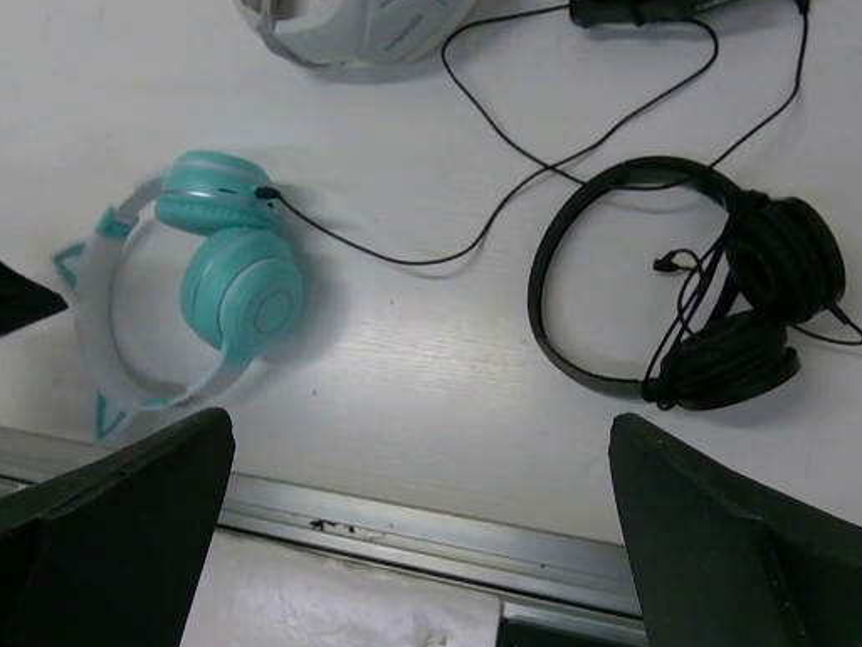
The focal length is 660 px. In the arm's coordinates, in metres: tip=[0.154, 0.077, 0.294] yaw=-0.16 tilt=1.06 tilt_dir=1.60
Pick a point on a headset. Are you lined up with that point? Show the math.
Headset: pixel (244, 284)
Going straight down, the gripper lands at: (579, 437)
Offset right in the image ≈ -0.200 m
Offset up in the image ≈ 0.096 m
Image right, in the arm's axes = (cos(yaw), sin(yaw)) = (cos(-0.16), sin(-0.16)) = (0.987, -0.159)
Image up, in the arm's axes = (-sin(yaw), cos(yaw)) = (0.159, 0.987)
Move = offset right · image right + offset up · image up = -0.200 · (0.987, -0.159) + 0.096 · (0.159, 0.987) = (-0.182, 0.127) m
Target = tip + move = (0.154, 0.077) + (-0.182, 0.127) = (-0.028, 0.204) m
Length of the move = √((-0.182)² + 0.127²) = 0.222 m
Lined up (within 0.02 m)? 0.222 ≥ 0.02, so no
